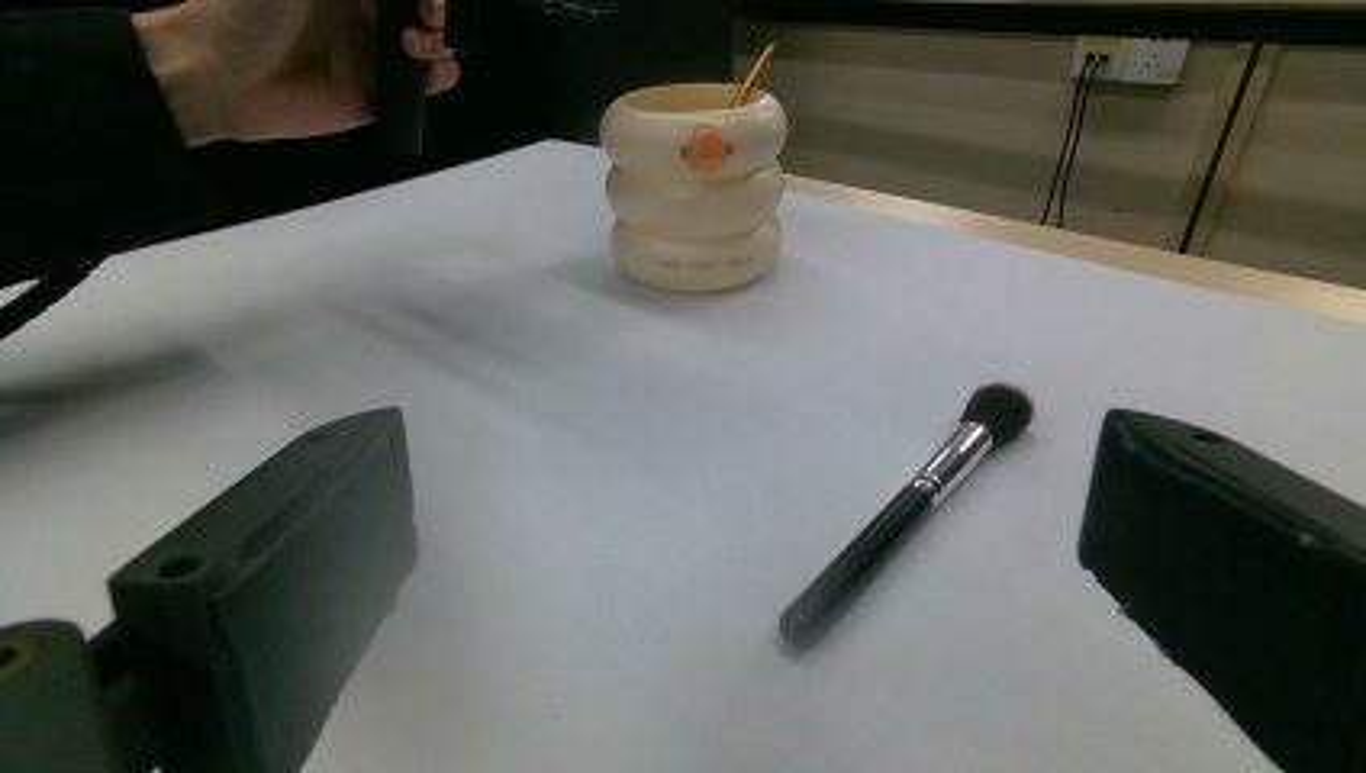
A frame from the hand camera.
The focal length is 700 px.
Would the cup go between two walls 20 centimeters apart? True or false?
true
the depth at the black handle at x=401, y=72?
The camera sees the black handle at x=401, y=72 at a depth of 34.3 centimeters.
